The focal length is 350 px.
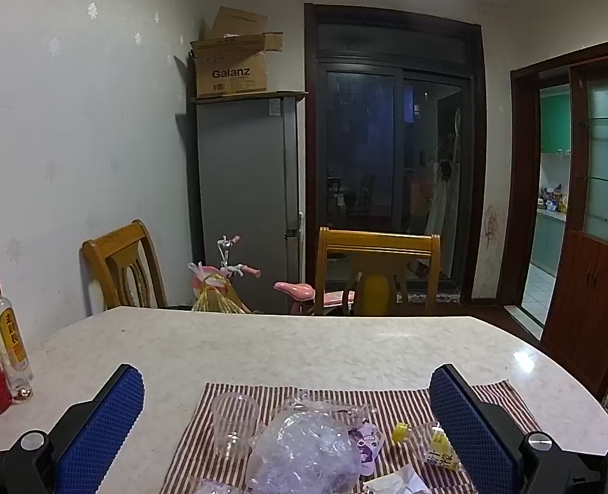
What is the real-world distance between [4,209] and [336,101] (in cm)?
256.8

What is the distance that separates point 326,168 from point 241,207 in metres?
1.072

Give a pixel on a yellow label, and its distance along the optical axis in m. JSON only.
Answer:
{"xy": [7, 332], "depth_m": 0.491}

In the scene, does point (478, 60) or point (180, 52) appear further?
point (478, 60)

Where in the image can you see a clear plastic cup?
[234, 420]

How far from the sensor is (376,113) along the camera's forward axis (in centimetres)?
274.8

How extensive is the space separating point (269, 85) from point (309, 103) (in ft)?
1.132

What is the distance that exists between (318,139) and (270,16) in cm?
112.0

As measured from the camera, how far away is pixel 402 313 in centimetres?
113.2

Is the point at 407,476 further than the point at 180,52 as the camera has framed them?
No

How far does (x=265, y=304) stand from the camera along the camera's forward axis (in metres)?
2.127

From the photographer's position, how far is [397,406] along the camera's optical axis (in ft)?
1.870

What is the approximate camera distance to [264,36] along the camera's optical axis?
1.682m

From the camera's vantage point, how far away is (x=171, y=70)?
1634 mm

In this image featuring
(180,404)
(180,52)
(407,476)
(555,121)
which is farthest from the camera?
(555,121)

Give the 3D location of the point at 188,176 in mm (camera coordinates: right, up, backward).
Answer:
(-707, 442, -2049)

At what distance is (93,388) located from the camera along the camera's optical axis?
56.4 centimetres

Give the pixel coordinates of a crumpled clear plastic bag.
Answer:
[305,457]

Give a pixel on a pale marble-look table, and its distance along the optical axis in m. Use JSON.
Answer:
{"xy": [288, 344], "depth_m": 0.793}

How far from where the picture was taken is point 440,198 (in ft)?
10.001

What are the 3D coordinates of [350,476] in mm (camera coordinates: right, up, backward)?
(61, -278, -359)
